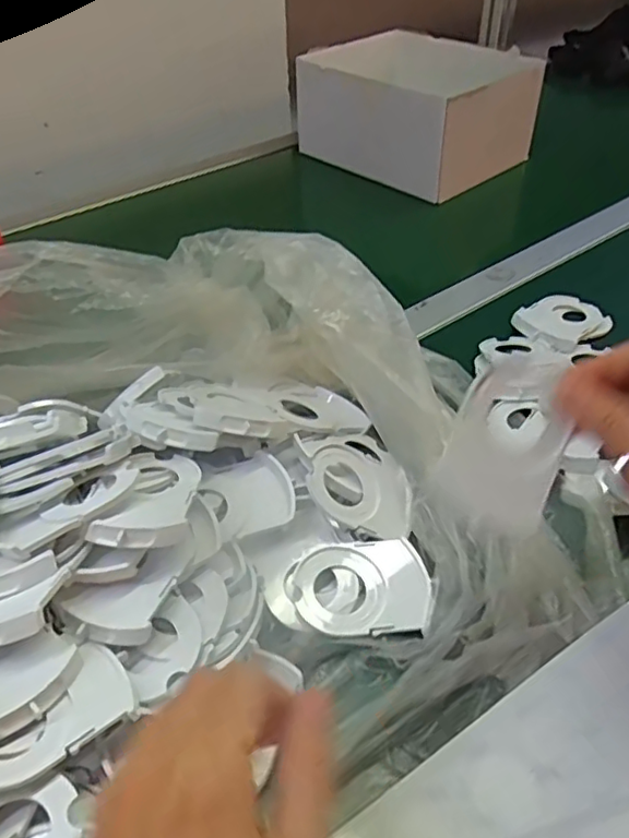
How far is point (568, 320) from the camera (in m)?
0.56
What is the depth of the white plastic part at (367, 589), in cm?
36.7
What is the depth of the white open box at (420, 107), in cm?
82.1
